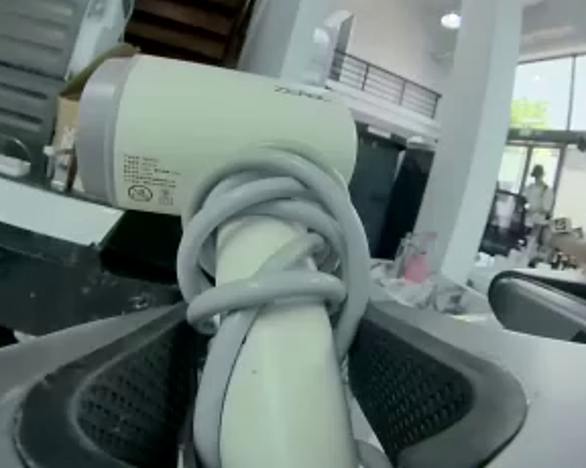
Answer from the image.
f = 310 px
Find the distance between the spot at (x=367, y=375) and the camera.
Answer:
93 millimetres
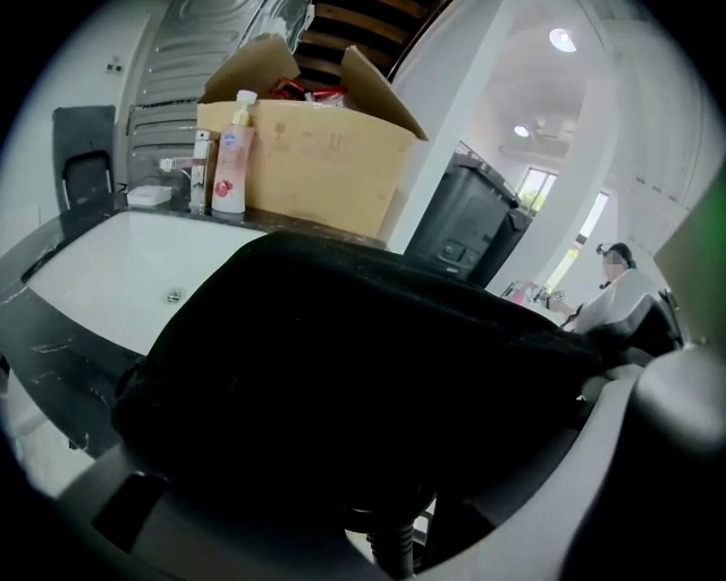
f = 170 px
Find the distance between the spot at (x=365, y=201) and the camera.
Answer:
404 millimetres
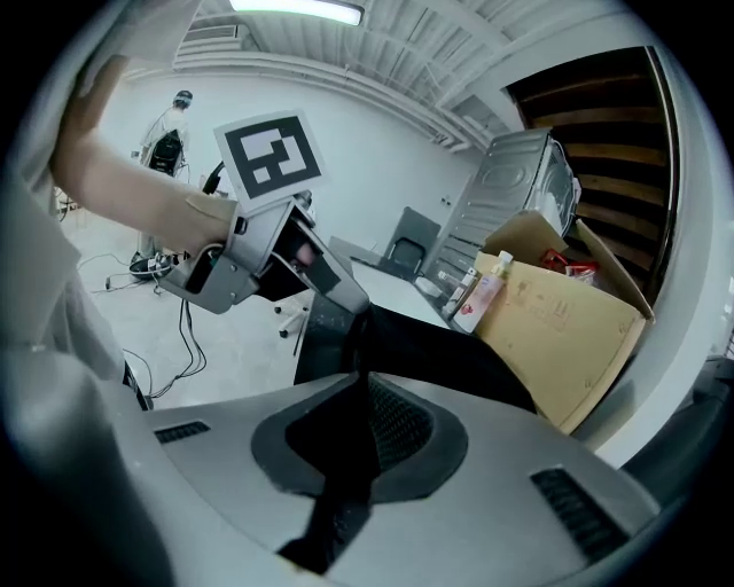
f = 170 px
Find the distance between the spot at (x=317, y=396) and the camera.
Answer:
77 millimetres
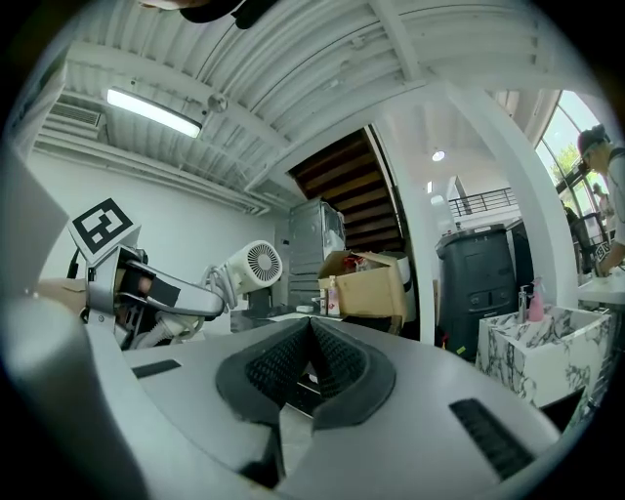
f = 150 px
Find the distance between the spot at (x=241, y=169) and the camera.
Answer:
2178 millimetres
